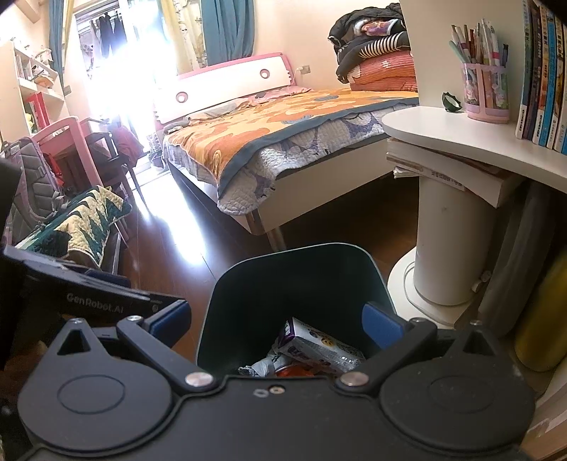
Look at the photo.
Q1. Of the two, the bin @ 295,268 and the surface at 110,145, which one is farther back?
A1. The surface at 110,145 is further.

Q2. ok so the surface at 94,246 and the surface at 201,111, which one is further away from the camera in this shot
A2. Probably the surface at 201,111.

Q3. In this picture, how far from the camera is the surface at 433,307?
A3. Maybe 21 in.

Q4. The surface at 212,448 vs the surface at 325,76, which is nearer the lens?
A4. The surface at 212,448.

